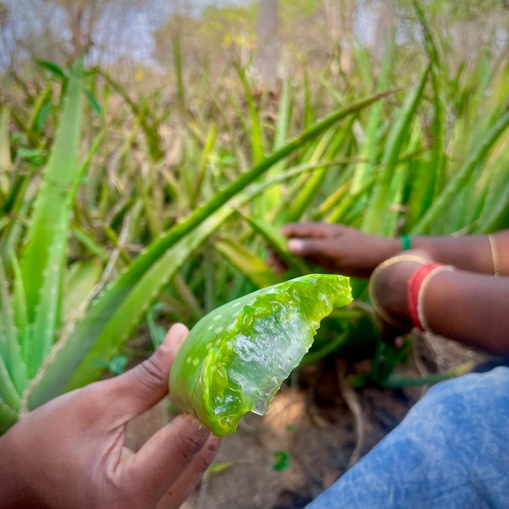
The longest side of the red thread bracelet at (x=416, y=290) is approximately 5.3 cm.
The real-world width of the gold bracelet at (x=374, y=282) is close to 5.8 cm.
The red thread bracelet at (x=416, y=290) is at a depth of 42.6 cm.
